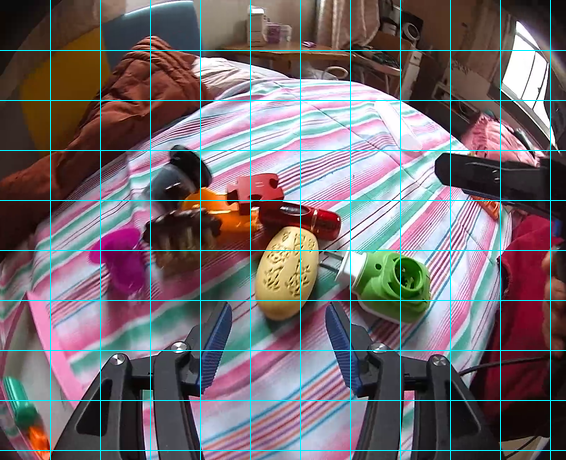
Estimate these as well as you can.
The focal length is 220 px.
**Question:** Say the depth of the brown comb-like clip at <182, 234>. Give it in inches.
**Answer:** Around 5.4 inches

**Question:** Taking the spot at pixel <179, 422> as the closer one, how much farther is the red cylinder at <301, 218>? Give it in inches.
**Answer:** Around 5.5 inches

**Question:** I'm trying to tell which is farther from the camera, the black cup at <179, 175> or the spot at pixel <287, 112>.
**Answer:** The spot at pixel <287, 112>

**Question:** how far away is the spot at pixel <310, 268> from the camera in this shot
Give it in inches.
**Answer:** Around 6.1 inches

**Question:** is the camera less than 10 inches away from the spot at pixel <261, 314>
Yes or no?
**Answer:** Yes

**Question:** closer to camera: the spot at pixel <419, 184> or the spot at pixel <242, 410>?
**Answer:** The spot at pixel <242, 410>

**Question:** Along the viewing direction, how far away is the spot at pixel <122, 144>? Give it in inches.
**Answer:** Around 9.7 inches

